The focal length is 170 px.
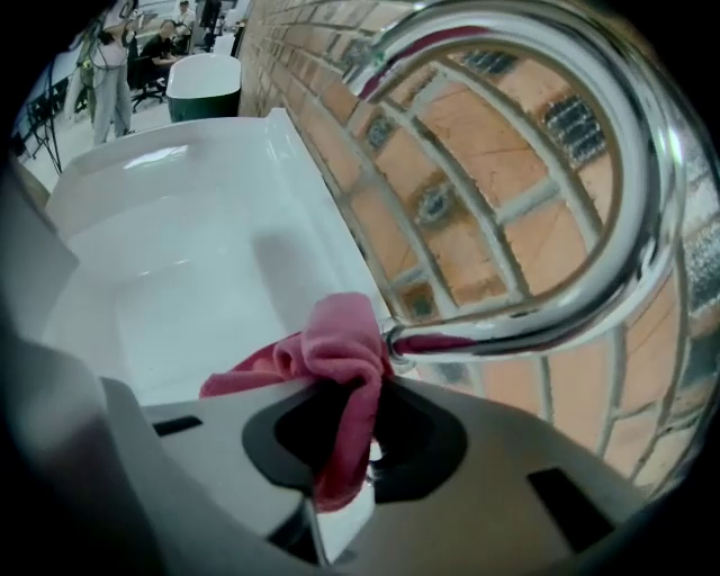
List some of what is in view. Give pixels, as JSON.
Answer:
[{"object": "white sink", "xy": [170, 249]}, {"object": "faucet", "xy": [635, 225]}]

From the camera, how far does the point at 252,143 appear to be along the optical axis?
249mm

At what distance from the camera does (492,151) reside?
0.080 metres

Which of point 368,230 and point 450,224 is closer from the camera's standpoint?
point 450,224

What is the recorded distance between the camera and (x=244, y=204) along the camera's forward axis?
0.220 m

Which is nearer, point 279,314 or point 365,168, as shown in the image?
point 365,168

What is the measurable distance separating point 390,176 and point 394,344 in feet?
0.512

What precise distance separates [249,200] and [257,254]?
10.0 centimetres

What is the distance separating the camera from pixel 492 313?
0.118m

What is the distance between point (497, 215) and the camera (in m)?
0.095

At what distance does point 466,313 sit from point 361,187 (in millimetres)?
176

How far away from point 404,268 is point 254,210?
0.231 m

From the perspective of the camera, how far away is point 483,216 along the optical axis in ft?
0.338

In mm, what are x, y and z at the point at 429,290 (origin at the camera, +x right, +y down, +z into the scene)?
(69, 5, 161)

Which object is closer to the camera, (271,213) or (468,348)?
(468,348)

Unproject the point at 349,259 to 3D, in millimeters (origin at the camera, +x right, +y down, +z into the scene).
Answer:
(-13, -35, 220)

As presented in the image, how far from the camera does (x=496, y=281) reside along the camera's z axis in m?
0.109

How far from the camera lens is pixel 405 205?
5.94 inches
